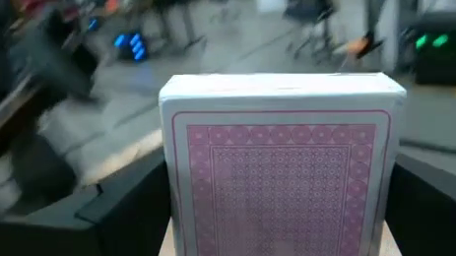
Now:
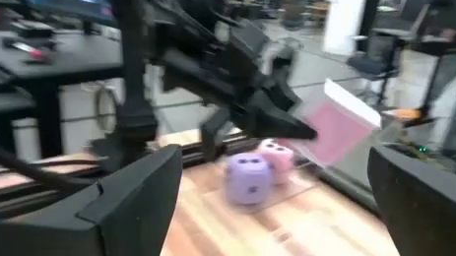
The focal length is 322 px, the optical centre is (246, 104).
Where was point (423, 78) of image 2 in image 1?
[358, 6]
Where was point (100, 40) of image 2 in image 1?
hidden
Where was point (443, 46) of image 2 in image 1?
out of view
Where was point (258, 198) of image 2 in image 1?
hidden
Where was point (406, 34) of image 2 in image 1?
out of view
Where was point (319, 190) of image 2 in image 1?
hidden
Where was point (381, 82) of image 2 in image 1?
[322, 23]
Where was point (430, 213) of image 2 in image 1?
on the gripper
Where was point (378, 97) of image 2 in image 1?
[324, 39]
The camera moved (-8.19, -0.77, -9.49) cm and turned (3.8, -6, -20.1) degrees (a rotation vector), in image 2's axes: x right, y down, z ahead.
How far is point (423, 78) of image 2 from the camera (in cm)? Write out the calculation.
Match in image 1: (358, 6)
Lens distortion: small
With the camera's turn undone = (358, 6) rotated by (-3.8, 6, 20.1) degrees = (419, 76)
Shift in x = 419 - 423 = -4 px, too small to triangulate
Estimated depth ≈ 350.0 cm
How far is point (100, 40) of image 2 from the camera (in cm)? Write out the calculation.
Match in image 1: hidden, so can't triangulate
Estimated depth ≈ 129.8 cm
